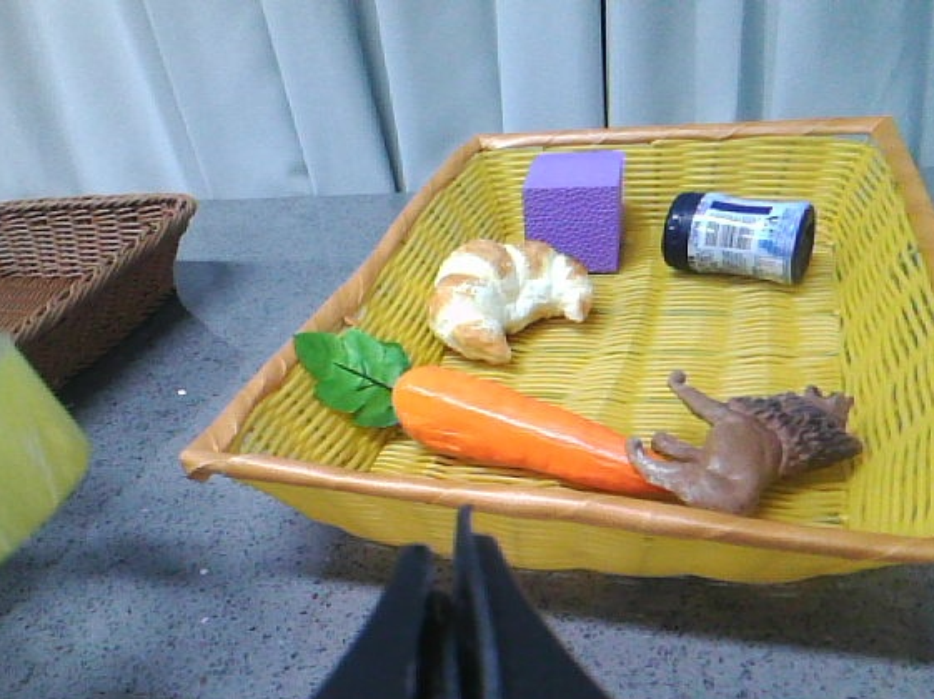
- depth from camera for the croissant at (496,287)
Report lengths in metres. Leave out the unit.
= 0.467
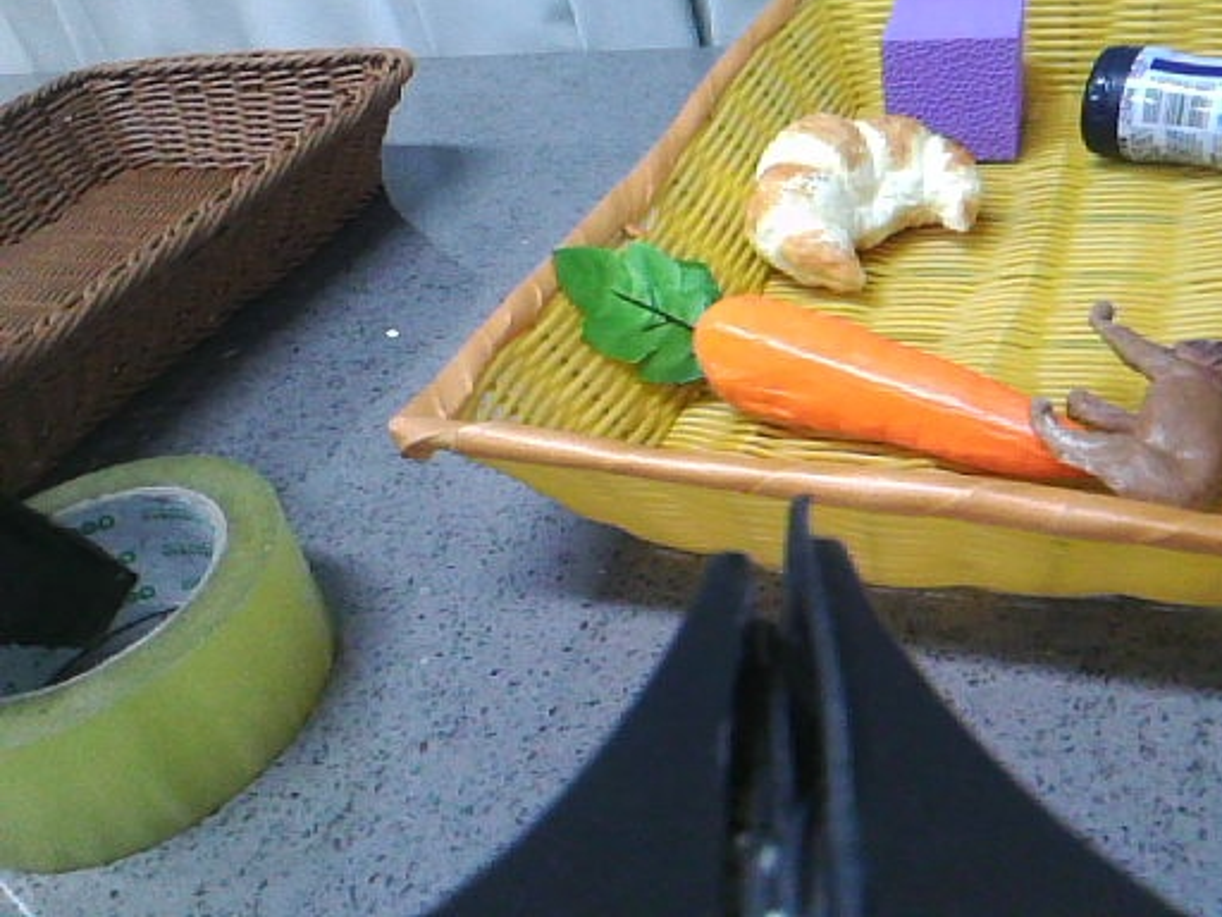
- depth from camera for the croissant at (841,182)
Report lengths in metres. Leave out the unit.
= 0.467
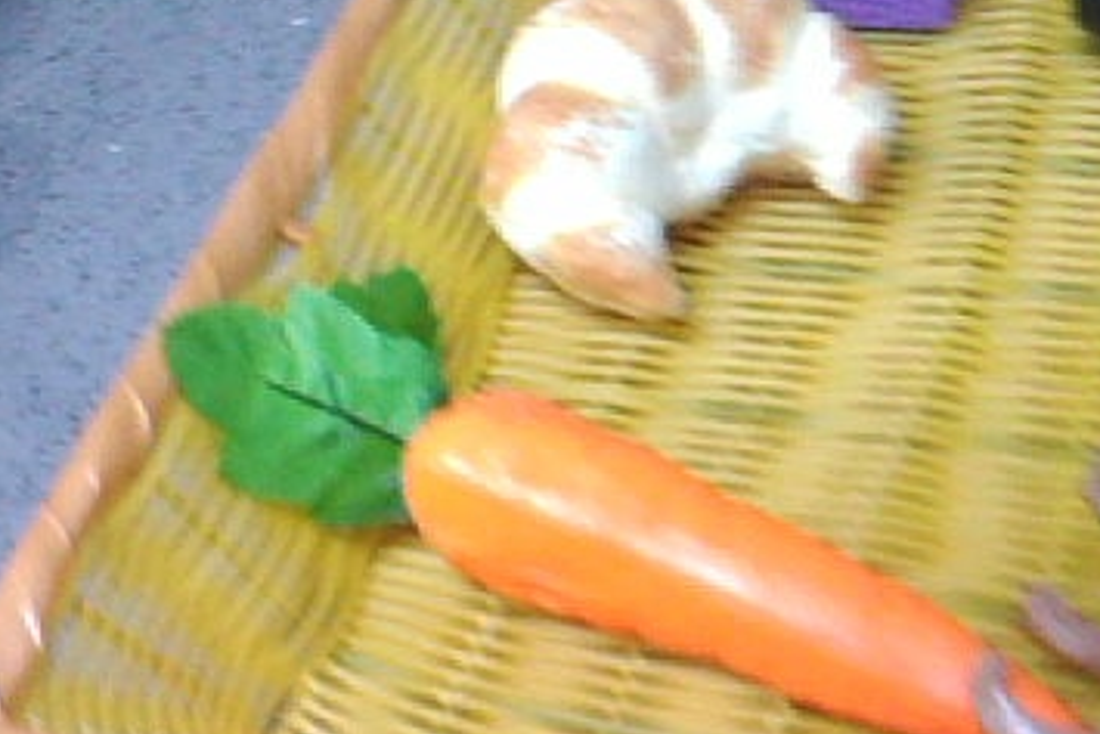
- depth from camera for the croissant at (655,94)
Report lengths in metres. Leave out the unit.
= 0.353
